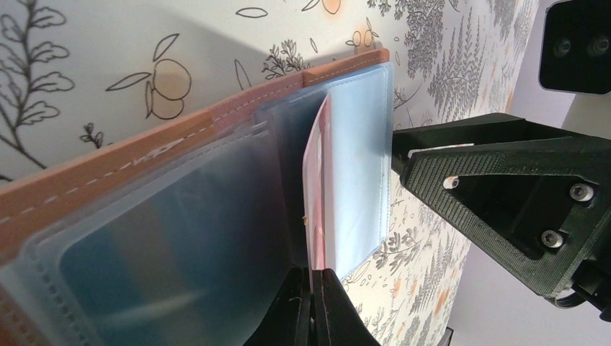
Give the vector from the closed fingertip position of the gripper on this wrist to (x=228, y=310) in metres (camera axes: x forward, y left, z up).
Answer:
(0.000, 0.026, -0.008)

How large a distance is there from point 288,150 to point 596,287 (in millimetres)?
142

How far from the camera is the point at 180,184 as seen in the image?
0.07m

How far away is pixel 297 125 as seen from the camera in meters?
0.10

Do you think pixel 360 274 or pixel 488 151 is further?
pixel 360 274

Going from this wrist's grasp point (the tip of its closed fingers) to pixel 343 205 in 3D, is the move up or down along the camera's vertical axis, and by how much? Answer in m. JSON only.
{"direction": "up", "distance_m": 0.021}

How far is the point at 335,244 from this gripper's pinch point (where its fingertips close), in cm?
3.8

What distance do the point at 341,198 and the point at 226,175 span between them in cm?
5.7

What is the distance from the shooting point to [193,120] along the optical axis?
0.07 meters

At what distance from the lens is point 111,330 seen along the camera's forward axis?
6.6 centimetres

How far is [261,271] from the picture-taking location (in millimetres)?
104

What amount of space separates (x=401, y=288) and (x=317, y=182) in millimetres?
207

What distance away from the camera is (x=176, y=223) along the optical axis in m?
0.07

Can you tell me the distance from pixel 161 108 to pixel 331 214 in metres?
0.07

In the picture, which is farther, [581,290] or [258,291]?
[581,290]

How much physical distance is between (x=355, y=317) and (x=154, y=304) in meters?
0.05

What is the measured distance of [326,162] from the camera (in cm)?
11.3

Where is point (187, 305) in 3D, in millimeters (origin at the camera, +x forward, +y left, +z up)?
(83, 32, -35)

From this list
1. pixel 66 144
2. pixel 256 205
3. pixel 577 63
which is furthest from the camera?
pixel 577 63

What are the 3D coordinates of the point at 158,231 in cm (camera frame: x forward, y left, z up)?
(7.2, 3.4, -1.4)

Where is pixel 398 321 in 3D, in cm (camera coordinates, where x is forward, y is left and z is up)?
(28.9, -8.5, -13.9)

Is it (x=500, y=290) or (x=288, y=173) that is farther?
(x=500, y=290)

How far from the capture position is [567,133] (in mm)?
142

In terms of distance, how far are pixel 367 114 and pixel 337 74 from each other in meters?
0.02

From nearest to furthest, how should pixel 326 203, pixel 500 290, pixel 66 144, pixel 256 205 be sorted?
pixel 66 144
pixel 256 205
pixel 326 203
pixel 500 290

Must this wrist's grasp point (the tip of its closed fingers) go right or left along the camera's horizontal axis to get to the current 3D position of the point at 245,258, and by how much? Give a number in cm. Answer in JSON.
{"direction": "left", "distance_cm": 2.1}

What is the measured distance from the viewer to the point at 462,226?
0.426 feet
